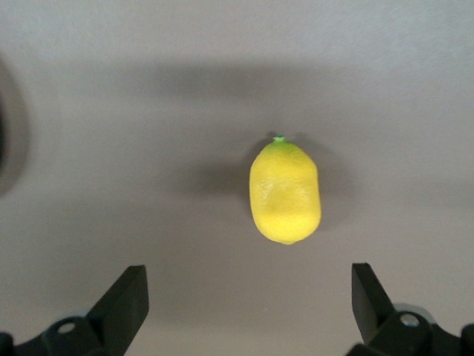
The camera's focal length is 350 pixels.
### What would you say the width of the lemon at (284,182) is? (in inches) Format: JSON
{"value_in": 2.2}

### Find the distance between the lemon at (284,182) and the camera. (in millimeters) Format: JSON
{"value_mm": 268}

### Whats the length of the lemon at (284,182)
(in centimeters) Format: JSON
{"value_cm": 9.1}

